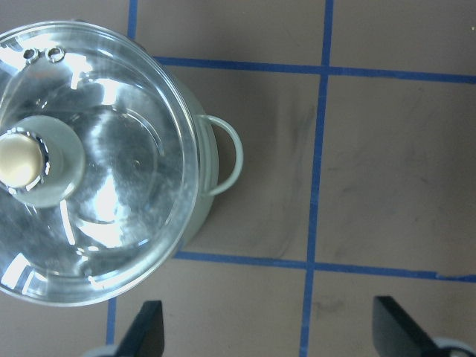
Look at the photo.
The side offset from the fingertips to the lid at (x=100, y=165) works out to 148 millimeters to the left.
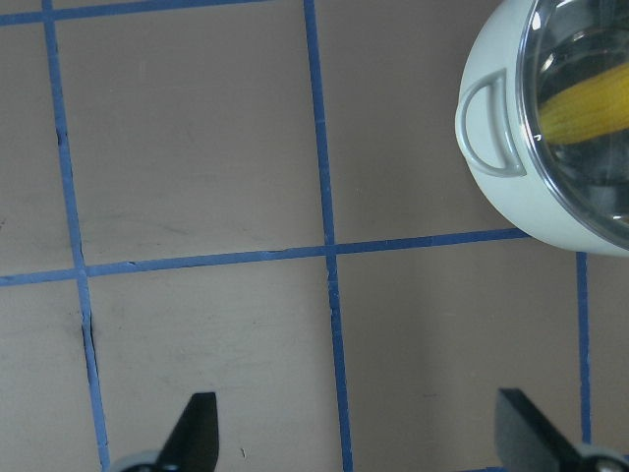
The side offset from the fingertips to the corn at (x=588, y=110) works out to 191 millimeters to the right.
